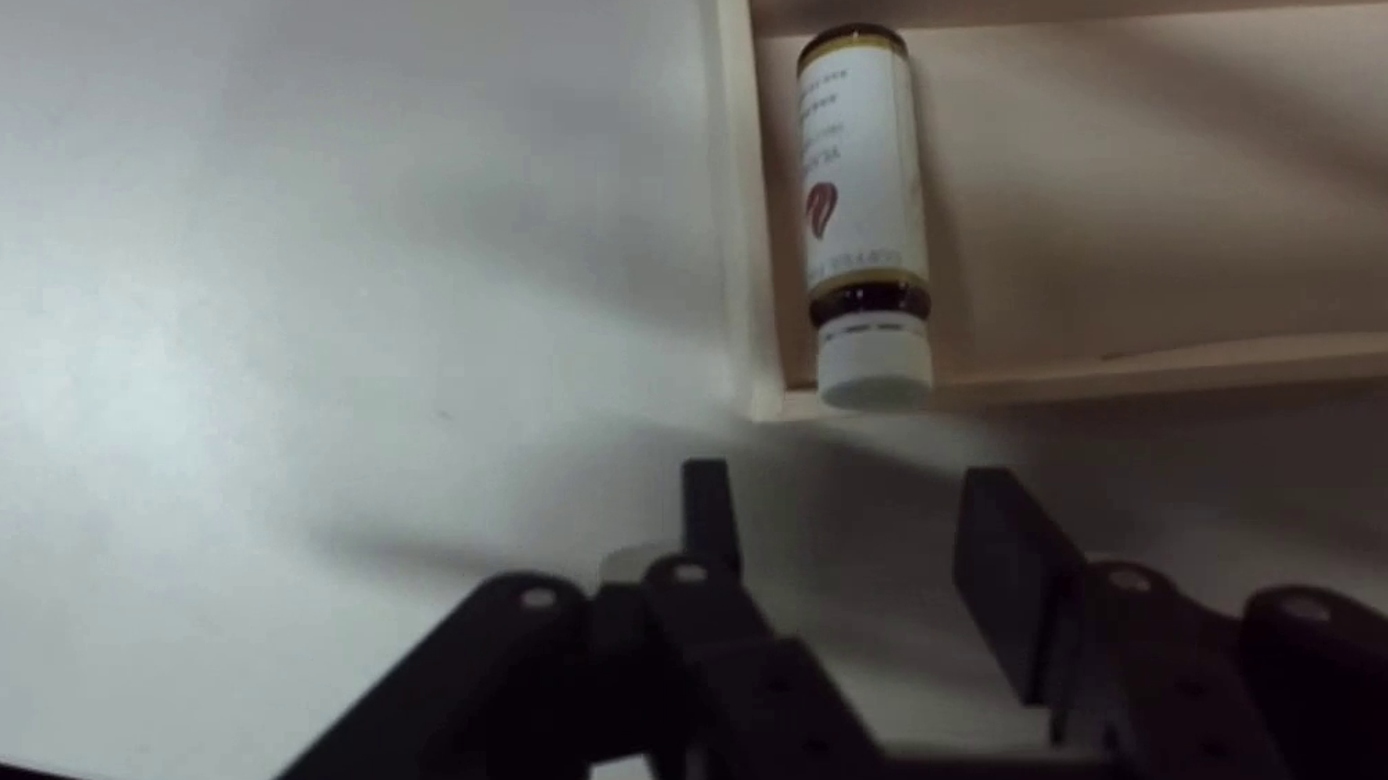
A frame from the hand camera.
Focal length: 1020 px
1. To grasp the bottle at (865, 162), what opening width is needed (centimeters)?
2.5 cm.
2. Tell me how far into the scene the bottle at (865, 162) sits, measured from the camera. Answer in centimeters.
20.7 cm.
